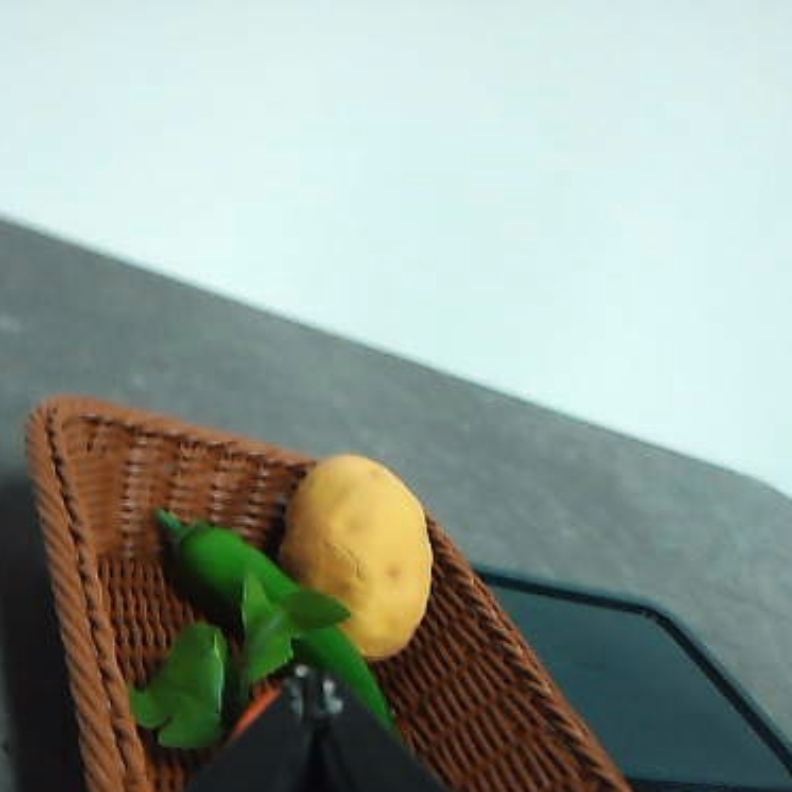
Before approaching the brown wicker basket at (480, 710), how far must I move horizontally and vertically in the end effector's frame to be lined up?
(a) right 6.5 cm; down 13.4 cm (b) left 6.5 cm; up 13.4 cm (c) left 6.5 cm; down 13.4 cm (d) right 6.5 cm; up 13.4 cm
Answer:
a
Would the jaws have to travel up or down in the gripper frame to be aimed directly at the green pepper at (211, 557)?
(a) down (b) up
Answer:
a
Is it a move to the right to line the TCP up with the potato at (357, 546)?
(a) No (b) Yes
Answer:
b
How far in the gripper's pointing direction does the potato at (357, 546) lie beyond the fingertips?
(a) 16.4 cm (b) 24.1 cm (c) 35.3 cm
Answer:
b
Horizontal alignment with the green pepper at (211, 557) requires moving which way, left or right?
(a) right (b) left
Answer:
b
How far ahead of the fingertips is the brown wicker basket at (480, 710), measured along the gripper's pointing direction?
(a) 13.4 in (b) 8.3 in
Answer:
b
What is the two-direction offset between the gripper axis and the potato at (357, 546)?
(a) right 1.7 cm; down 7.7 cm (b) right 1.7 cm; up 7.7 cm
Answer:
a
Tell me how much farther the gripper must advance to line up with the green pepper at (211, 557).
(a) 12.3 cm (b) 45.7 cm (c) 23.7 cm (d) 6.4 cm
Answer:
c
